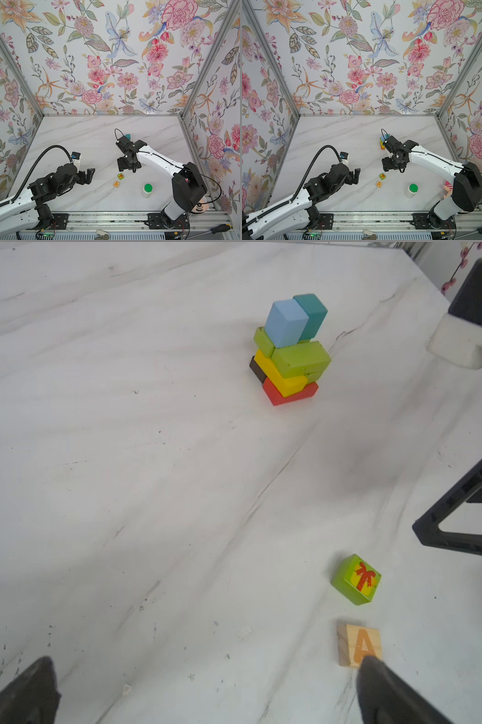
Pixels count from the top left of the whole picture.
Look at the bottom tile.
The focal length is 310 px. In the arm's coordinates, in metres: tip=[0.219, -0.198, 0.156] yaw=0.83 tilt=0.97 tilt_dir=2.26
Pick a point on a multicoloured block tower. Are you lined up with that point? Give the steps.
Multicoloured block tower: at (289, 350)
Going straight down, the gripper lands at: (163, 677)
Offset right in the picture: about 0.114 m
Offset up in the picture: about 0.293 m
Picture right, in the arm's axes = (cos(yaw), sin(yaw)) = (cos(0.83), sin(0.83)) = (0.675, 0.738)
Picture up, in the arm's axes = (-sin(yaw), cos(yaw)) = (-0.738, 0.675)
Move = offset right * picture right + offset up * picture up = 0.114 * (0.675, 0.738) + 0.293 * (-0.738, 0.675) = (-0.139, 0.282) m
Goal = tip + move = (0.219, -0.198) + (-0.139, 0.282) = (0.080, 0.084) m
Distance to move = sqrt((-0.139)^2 + 0.282^2) = 0.314 m
Lined up (within 0.02 m)? 0.314 >= 0.02, so no
